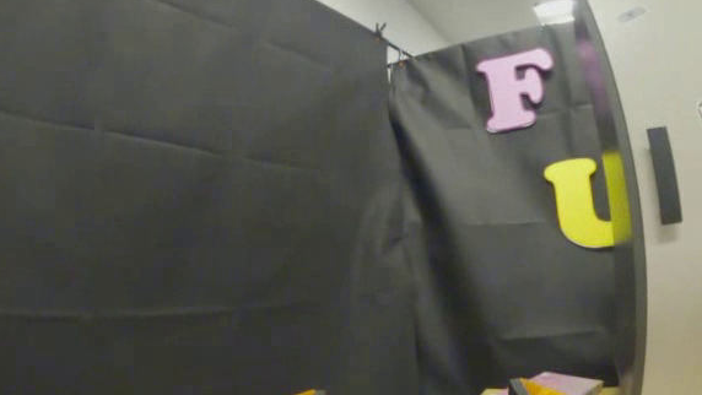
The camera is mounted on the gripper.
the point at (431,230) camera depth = 1.302 meters
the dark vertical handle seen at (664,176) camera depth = 0.428 meters
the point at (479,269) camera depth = 1.168 meters
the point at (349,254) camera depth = 1.147 meters
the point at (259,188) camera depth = 0.972 meters
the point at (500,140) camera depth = 1.289 meters
